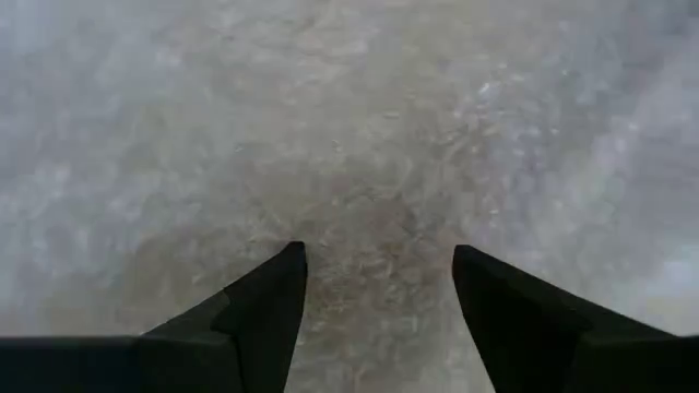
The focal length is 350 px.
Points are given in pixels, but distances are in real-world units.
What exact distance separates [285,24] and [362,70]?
0.026 m

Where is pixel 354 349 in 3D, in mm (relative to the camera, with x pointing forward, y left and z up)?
(112, -1, -47)

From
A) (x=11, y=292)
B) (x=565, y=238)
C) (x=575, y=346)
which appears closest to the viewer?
(x=575, y=346)

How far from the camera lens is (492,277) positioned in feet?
0.273

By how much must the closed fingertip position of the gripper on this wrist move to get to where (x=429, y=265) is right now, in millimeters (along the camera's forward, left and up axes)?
(8, -16, -3)

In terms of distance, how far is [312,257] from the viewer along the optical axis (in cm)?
10.8

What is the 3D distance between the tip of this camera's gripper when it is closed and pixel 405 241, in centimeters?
1.1

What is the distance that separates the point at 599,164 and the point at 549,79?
3.9 cm

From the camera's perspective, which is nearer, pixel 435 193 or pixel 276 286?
pixel 276 286

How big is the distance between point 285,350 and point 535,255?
9.5 centimetres

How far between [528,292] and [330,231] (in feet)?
0.187

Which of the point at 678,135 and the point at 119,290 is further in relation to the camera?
the point at 678,135

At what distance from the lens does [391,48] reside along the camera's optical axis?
0.364ft

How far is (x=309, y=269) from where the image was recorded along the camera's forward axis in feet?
0.354

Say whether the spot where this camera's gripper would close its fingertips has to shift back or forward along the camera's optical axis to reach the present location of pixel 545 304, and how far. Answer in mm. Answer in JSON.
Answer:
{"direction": "back", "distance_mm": 42}

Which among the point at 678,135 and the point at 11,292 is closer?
the point at 11,292

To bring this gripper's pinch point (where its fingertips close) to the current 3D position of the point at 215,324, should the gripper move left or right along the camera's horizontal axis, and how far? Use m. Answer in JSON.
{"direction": "left", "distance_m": 0.033}

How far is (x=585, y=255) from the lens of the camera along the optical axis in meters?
0.134

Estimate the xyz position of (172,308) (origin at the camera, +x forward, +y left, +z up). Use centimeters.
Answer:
(9.9, 5.1, -3.0)

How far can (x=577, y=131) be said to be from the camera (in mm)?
132

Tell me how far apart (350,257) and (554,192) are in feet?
0.262

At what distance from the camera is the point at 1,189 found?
3.47 inches

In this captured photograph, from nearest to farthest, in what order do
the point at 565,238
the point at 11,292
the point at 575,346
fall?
the point at 575,346 < the point at 11,292 < the point at 565,238

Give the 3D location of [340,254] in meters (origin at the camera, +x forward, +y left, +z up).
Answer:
(0.110, 0.004, -0.017)

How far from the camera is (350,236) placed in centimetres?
11.1

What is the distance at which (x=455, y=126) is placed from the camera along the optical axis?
119 millimetres
